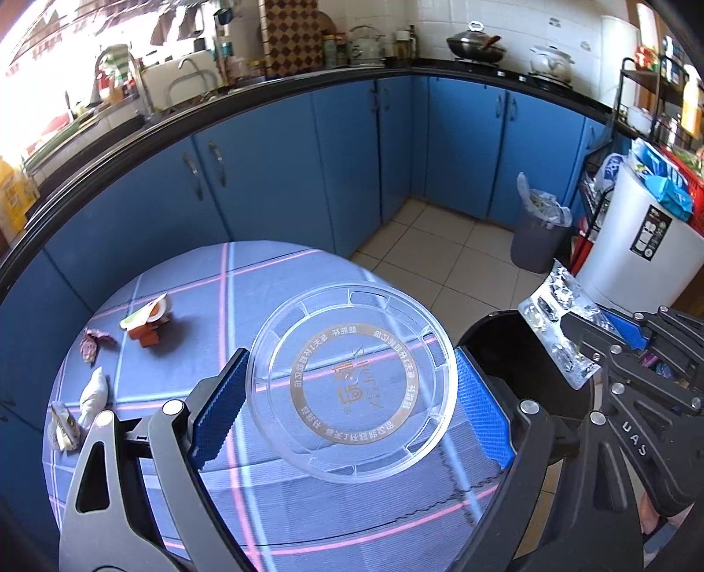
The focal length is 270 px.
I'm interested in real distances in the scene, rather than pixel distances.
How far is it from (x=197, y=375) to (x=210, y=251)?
0.654ft

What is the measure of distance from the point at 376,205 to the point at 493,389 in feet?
3.923

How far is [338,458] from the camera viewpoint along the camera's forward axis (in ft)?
0.316

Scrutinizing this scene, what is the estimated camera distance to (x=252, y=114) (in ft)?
1.684

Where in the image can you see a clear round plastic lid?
[352,383]

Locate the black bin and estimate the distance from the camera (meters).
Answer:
[489, 339], 0.373 meters

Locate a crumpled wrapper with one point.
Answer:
(90, 346)

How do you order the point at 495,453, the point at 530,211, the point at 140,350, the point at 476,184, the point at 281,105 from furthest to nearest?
the point at 476,184
the point at 530,211
the point at 281,105
the point at 140,350
the point at 495,453

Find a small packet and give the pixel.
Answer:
[62, 425]

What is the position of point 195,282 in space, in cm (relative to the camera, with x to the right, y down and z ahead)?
(-20.7, -0.1, 32.1)

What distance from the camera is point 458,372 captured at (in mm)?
105

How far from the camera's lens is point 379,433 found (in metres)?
0.103

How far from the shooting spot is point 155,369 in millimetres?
235

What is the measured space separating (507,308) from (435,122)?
0.922 m

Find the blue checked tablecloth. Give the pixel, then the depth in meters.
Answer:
[247,282], 0.314 meters

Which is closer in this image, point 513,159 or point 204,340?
point 204,340

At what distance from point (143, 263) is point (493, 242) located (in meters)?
1.416

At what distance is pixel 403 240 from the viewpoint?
1.291 metres

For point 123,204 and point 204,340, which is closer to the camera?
point 204,340

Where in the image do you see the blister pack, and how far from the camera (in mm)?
[557,326], 140 mm

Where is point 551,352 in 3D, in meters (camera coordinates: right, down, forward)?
(0.129, 0.044, 0.136)

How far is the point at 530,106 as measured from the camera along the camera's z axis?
2.572 feet

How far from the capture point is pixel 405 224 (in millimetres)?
1373
